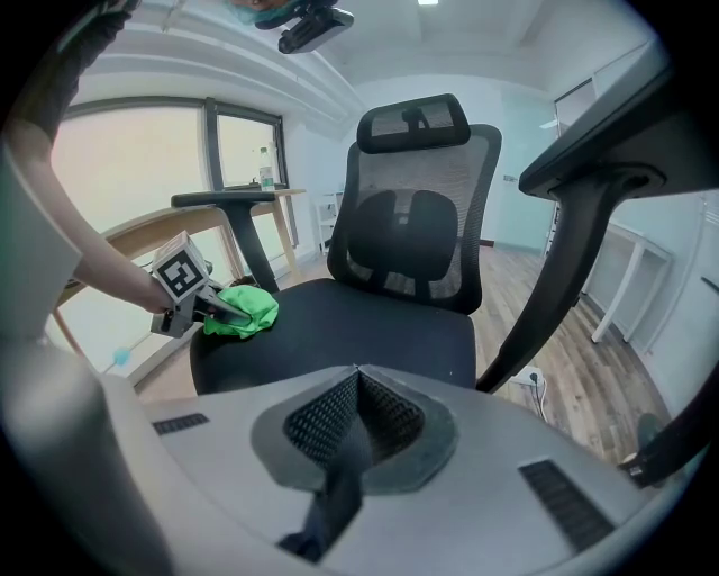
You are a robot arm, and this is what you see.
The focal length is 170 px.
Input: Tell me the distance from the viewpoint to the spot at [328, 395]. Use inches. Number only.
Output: 2.9
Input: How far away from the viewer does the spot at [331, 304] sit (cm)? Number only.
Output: 40.4
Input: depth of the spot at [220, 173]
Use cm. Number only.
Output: 104.6
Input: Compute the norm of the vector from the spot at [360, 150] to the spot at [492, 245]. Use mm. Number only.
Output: 2572
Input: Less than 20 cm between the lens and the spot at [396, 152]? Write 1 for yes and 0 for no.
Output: 0
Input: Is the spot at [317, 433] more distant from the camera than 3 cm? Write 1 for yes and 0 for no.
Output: 1
